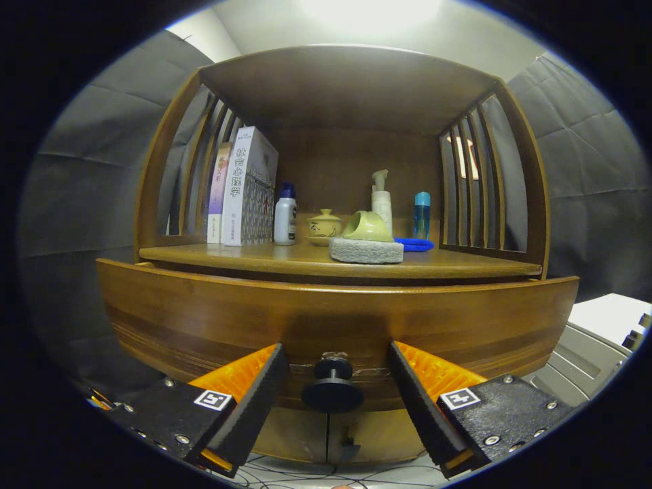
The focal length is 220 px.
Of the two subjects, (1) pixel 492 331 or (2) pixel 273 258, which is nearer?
(1) pixel 492 331

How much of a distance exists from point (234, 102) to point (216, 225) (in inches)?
12.85

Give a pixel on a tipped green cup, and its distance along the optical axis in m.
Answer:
(367, 228), 0.222 m

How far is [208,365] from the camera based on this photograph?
5.78 inches

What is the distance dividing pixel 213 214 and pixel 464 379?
0.447 m

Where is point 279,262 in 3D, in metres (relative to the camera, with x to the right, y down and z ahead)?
(-0.044, 0.019, 0.208)

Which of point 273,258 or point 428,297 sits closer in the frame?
point 428,297

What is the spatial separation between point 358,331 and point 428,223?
1.242 ft

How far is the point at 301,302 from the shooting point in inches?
5.50

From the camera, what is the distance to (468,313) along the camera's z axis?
0.134m

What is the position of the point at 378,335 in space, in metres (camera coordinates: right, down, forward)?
(0.036, 0.071, 0.138)

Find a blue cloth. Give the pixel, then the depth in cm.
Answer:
(414, 244), 38.2 cm

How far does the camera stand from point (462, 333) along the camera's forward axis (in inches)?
5.31

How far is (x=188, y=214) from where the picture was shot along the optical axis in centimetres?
33.2

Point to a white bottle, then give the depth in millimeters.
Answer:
[285,217], 409 millimeters

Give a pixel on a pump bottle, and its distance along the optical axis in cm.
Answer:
(381, 201), 45.2 cm

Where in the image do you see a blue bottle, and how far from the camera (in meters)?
(422,214), 0.436 meters

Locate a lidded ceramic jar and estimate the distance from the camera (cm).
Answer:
(324, 226), 42.3 cm

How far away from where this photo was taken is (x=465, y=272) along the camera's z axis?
191mm

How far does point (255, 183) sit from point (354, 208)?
0.255 m

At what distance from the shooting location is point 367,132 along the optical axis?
1.723 ft

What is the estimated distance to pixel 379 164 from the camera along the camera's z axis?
528 mm

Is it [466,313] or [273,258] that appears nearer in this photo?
[466,313]
